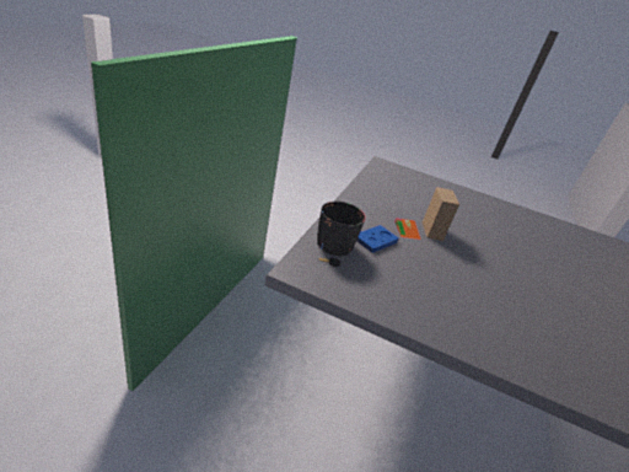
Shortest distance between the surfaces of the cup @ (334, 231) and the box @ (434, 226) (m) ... 0.21m
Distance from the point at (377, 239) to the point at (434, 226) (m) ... 0.16m
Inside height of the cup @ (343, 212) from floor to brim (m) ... 0.08m
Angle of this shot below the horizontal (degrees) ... 33°
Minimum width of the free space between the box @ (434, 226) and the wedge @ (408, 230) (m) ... 0.02m
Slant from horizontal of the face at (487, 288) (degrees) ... 0°
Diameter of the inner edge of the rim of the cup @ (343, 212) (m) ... 0.09m
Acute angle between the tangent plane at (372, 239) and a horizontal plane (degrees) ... 1°
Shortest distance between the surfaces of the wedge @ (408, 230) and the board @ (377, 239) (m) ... 0.03m
